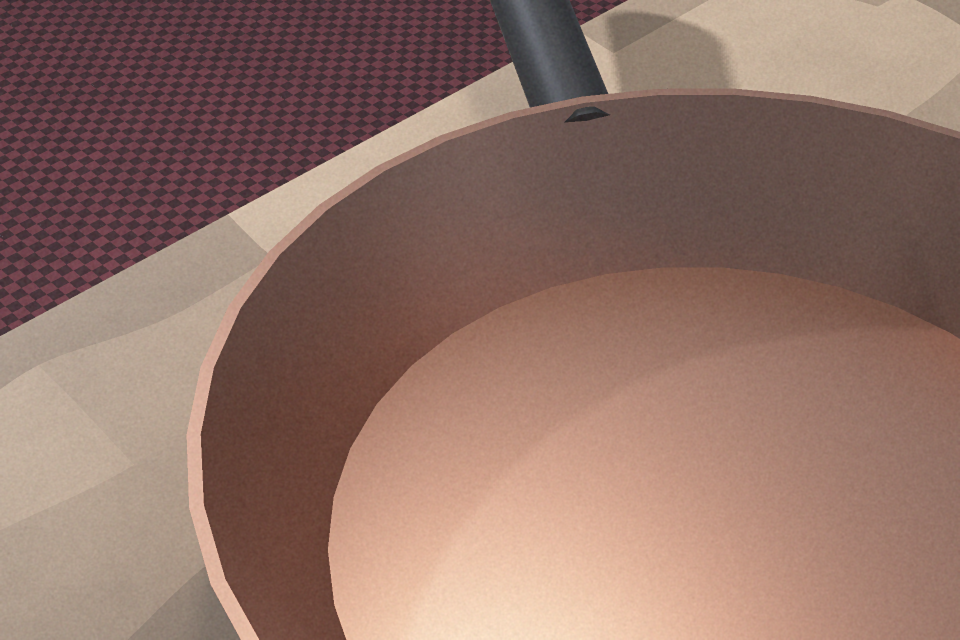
I need the actual distance from the spot at (x=207, y=421) to the spot at (x=147, y=277), not the on-screen one.
(A) 5.4 cm
(B) 2.5 cm
(C) 11.4 cm
(D) 1.2 cm
C

quick q: the spot at (x=267, y=357) under 20 cm from the cam?
(A) No
(B) Yes
A

Which object, the spot at (x=147, y=277) or the spot at (x=629, y=620), has more distance to the camera?
(A) the spot at (x=629, y=620)
(B) the spot at (x=147, y=277)
B

From the viewpoint of this shot, is the spot at (x=207, y=421) under 50 cm away?
(A) No
(B) Yes
B

what is distance of the spot at (x=405, y=419) to the camera
(A) 112.9 cm
(B) 24.2 cm
(C) 40.4 cm
(D) 67.5 cm
C

